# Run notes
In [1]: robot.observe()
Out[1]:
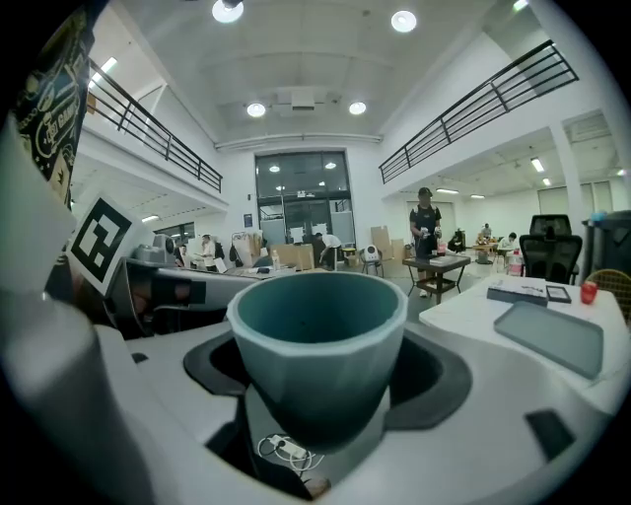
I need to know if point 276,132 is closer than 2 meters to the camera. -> no
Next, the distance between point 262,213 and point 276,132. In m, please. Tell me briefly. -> About 2.98 meters.
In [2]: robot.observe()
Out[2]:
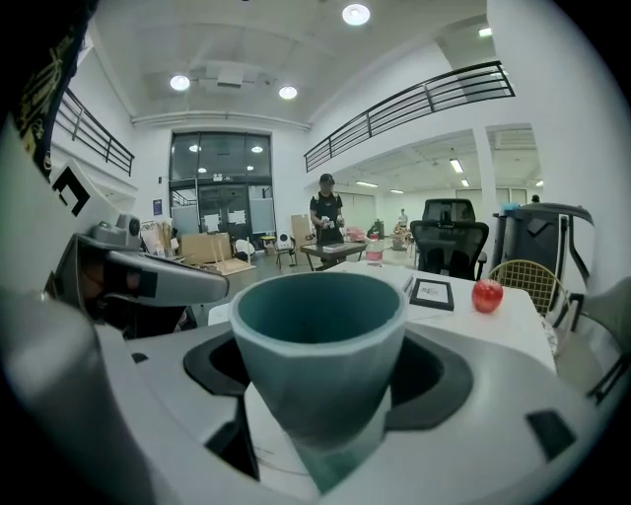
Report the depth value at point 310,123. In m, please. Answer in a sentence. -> It's about 4.78 meters away.
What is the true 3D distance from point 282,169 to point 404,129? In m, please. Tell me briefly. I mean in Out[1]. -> approx 4.41 meters
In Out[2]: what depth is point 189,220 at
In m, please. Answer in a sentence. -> It's about 3.75 meters away.
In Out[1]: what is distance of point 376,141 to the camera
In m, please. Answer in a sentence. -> It's 5.05 meters away.
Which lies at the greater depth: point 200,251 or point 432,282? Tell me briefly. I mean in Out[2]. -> Point 200,251.
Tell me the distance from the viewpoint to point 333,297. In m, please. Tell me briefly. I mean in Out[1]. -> 0.09 meters, roughly.
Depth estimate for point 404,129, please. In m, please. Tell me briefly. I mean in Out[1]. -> 3.54 meters or so.
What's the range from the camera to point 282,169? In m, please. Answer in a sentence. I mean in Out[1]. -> That's 5.12 meters.
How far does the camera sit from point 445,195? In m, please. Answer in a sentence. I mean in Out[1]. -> It's 4.74 meters away.
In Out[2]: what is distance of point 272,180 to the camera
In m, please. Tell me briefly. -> About 4.95 meters.
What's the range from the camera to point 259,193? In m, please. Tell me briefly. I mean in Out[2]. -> Roughly 4.94 meters.
